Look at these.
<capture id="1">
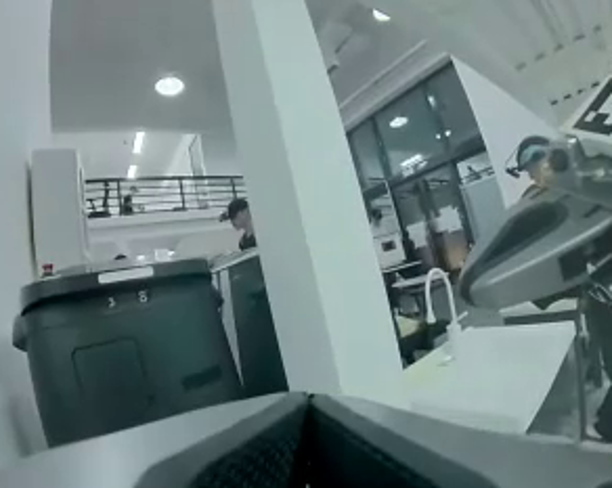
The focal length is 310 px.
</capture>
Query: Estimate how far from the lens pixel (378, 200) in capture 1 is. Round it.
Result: 619 centimetres
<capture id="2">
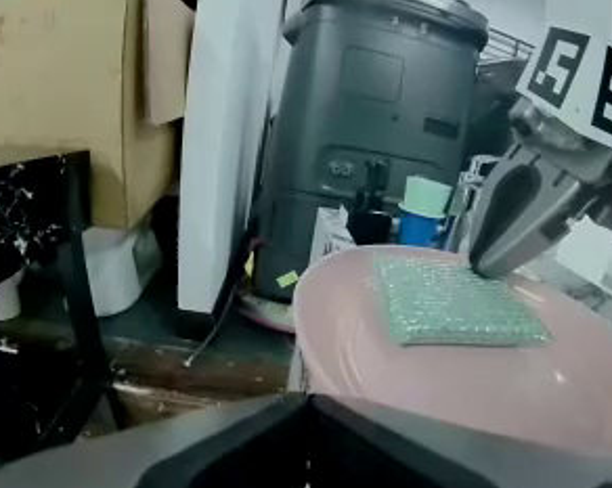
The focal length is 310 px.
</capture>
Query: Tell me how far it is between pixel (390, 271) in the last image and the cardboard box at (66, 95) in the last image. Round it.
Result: 62 centimetres
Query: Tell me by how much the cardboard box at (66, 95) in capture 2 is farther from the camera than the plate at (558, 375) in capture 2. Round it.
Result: 29 centimetres
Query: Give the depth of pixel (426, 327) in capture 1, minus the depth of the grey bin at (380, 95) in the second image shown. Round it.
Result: 96 centimetres
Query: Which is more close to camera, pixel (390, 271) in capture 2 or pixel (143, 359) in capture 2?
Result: pixel (390, 271) in capture 2
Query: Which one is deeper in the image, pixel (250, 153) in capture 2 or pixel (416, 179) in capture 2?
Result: pixel (250, 153) in capture 2
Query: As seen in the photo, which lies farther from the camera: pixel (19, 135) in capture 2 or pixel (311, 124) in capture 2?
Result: pixel (311, 124) in capture 2
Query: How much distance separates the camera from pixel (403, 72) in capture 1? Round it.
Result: 489 centimetres
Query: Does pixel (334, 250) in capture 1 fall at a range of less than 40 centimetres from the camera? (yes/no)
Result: no
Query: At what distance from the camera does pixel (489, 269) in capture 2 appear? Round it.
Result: 23 centimetres
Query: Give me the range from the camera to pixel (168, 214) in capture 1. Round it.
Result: 502 centimetres
